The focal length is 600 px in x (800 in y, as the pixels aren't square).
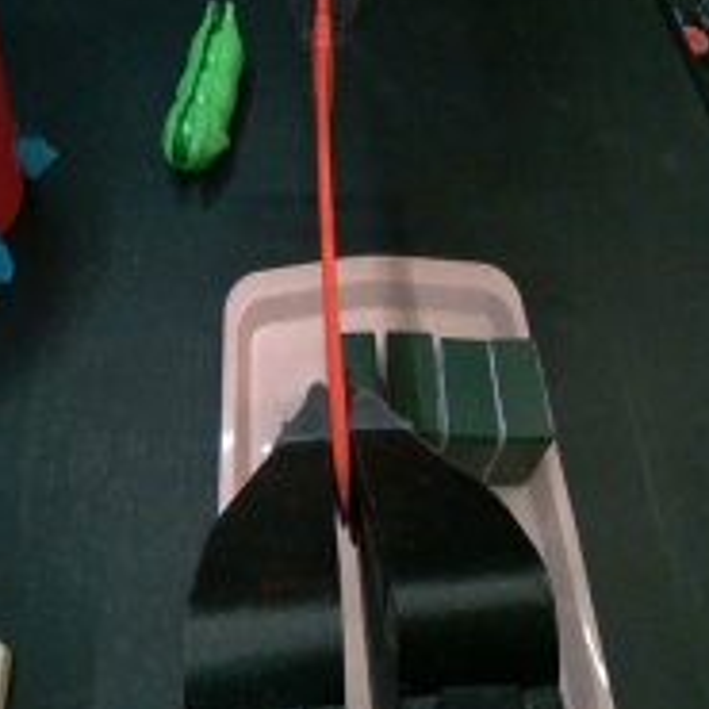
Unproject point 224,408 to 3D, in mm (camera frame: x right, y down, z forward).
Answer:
(-62, 19, 284)

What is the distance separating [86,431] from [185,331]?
62mm

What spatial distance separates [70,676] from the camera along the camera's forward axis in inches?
9.56

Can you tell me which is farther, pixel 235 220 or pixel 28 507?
pixel 235 220

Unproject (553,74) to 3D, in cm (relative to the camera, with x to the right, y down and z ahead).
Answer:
(13.8, -14.6, 41.9)

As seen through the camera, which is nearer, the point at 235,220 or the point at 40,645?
the point at 40,645

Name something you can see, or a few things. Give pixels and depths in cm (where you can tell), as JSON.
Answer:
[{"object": "dark green sushi roll", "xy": [465, 404], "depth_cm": 26.2}, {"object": "knife", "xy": [331, 193]}]

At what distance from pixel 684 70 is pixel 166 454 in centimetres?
40.2

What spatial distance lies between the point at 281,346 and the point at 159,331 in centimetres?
6.5

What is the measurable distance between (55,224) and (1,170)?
0.114ft

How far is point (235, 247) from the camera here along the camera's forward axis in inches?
13.22

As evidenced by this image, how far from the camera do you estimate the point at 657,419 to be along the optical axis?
319 mm

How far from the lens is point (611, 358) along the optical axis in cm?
33.1

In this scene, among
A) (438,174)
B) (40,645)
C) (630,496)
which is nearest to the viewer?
(40,645)

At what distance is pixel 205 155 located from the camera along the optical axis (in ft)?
1.119

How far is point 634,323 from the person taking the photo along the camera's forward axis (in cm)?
34.2

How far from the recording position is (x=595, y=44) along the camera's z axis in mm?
434

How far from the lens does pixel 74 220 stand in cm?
33.3
